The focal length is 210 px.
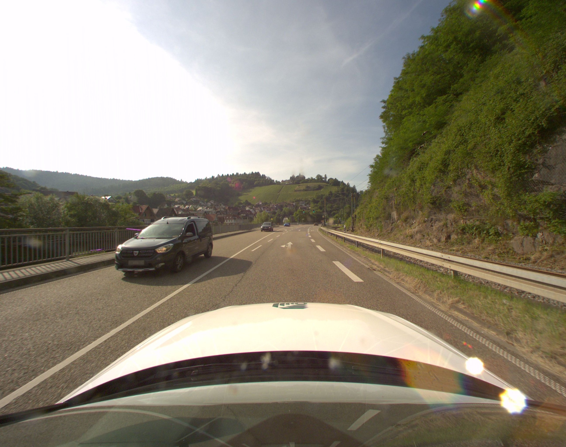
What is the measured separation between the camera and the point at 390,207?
935 inches

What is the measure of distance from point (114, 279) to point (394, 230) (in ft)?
75.6

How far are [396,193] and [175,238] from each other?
19.4 metres

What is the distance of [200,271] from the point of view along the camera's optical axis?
6.84m

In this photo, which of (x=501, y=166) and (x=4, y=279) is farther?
(x=501, y=166)

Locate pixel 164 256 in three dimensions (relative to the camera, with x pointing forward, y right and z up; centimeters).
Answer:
(694, -400, -109)

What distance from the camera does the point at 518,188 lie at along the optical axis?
33.7 ft

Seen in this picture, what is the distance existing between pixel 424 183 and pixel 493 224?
25.4 feet

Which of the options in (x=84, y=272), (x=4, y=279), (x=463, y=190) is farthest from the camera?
(x=463, y=190)

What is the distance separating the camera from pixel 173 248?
23.5ft

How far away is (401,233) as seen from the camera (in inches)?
779

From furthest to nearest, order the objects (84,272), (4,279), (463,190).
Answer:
(463,190), (84,272), (4,279)

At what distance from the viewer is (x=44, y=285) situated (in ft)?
17.9

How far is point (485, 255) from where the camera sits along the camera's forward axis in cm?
1082

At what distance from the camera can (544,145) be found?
934cm

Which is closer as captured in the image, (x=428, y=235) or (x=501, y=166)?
(x=501, y=166)

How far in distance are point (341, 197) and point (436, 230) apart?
81.6 ft

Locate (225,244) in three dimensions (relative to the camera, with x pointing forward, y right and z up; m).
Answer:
(15.62, -4.52, -1.62)

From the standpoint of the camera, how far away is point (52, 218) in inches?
1722

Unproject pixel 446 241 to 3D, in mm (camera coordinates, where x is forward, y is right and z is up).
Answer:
(14209, 10712, -1266)

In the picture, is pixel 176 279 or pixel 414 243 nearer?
pixel 176 279

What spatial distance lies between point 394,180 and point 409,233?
7339 mm

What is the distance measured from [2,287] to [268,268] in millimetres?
6495
